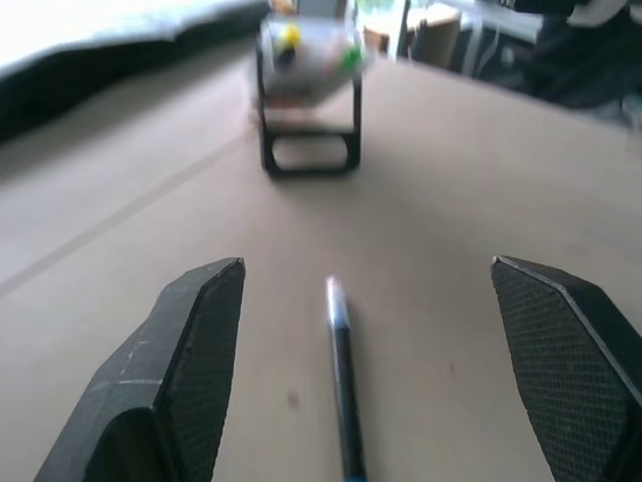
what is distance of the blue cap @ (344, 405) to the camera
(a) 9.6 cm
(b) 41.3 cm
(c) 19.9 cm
(c)
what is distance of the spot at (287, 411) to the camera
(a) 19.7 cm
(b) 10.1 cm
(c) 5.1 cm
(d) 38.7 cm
(a)
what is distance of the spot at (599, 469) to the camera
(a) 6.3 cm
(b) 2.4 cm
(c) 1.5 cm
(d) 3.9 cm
(a)
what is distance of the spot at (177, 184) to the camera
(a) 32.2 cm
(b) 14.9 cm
(a)
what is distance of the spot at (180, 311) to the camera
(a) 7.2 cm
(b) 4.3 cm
(a)
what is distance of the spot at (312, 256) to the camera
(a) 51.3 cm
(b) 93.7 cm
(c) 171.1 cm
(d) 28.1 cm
(d)
